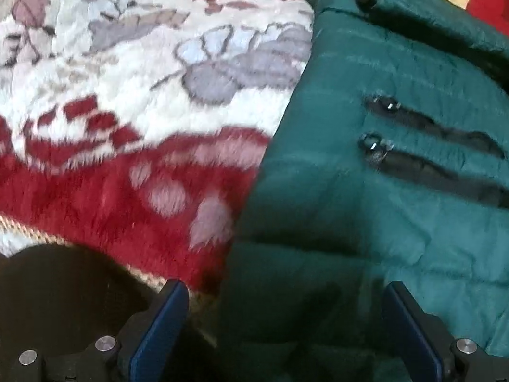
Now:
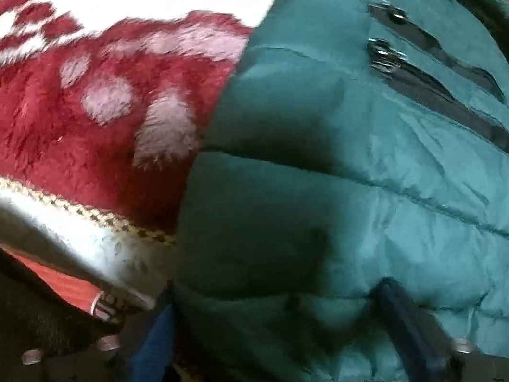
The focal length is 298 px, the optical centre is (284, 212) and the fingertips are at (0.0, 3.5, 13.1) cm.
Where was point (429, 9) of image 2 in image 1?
[426, 83]
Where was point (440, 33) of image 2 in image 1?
[436, 106]
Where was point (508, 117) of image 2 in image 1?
[506, 171]
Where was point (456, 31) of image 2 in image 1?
[454, 97]
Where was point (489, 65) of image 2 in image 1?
[489, 123]
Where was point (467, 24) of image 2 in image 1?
[469, 85]
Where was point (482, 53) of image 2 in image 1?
[482, 112]
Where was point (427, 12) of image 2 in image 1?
[424, 87]
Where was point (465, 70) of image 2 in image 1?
[459, 137]
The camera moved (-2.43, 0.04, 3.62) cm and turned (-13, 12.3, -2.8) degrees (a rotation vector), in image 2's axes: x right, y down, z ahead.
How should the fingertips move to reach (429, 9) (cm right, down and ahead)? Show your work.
Match in image 1: (426, 83)
Lens distortion: too large to triangulate
Estimated depth ≈ 14.5 cm
Right of the camera ≈ 9.6 cm
Down from the camera ≈ -13.4 cm
From the fingertips = (right, down, depth) - fingertips = (9.6, -13.4, 14.5) - (0.0, 3.5, 13.1) = (9.6, -16.9, 1.4) cm
Is that point where the fingertips would close? no
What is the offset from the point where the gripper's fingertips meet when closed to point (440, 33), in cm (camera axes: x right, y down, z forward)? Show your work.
Match in image 1: (436, 106)
Lens distortion: too large to triangulate
Estimated depth ≈ 13.8 cm
Right of the camera ≈ 9.5 cm
Down from the camera ≈ -10.8 cm
From the fingertips = (right, down, depth) - fingertips = (9.5, -10.8, 13.8) - (0.0, 3.5, 13.1) = (9.5, -14.3, 0.7) cm
Is that point where the fingertips would close? no
